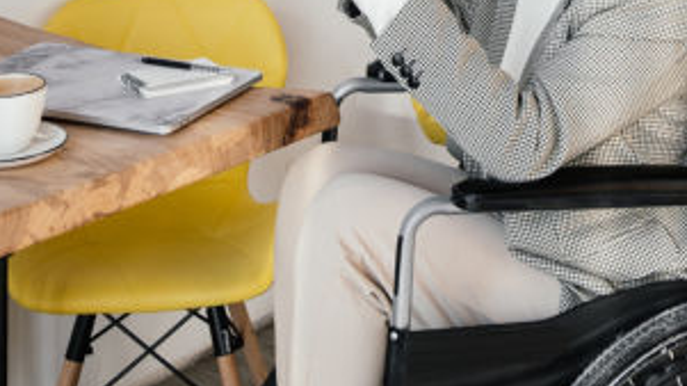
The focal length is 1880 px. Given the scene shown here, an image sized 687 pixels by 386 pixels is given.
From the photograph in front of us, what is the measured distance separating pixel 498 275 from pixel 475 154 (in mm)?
228

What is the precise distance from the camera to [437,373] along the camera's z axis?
2.14 meters

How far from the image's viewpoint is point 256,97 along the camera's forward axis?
2.34m

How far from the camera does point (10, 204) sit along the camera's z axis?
1.99 meters

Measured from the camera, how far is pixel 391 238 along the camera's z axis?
90.4 inches

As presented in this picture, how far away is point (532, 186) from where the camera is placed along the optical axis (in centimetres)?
208

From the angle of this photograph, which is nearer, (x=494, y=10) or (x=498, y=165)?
(x=498, y=165)

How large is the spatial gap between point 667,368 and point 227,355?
2.79ft

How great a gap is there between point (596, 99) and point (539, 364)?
12.2 inches

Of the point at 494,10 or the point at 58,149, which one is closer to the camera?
the point at 58,149

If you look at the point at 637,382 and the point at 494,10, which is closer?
the point at 637,382

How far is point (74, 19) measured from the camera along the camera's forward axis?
9.58ft

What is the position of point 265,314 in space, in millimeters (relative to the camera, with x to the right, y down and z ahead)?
(-145, 227, 3590)

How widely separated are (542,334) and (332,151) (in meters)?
0.48

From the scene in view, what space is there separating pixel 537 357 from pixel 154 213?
910mm

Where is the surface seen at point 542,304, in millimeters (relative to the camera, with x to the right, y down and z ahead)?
(236, 133, 2241)

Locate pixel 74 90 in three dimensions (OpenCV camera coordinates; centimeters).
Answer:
(-33, -13, 233)

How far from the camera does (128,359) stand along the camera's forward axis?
3.25 meters

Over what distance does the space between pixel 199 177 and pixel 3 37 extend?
1.81ft

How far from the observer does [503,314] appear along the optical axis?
2262 mm

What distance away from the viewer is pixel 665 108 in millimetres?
2230
